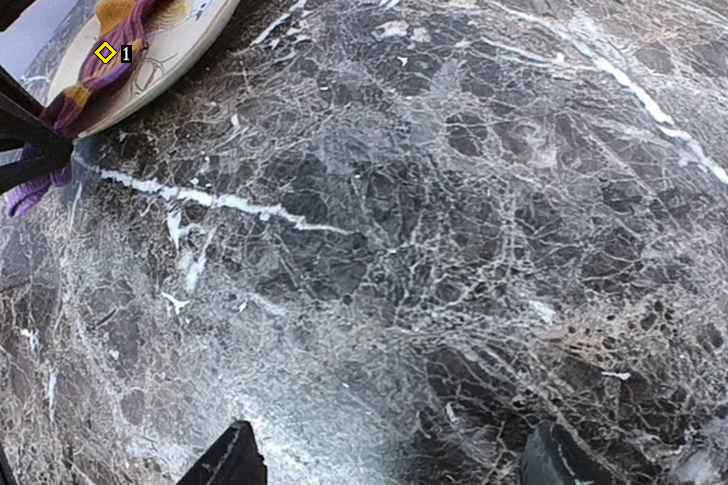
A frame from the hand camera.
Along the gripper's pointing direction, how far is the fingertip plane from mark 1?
about 22.4 cm

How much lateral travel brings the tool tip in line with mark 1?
left by 19.8 cm

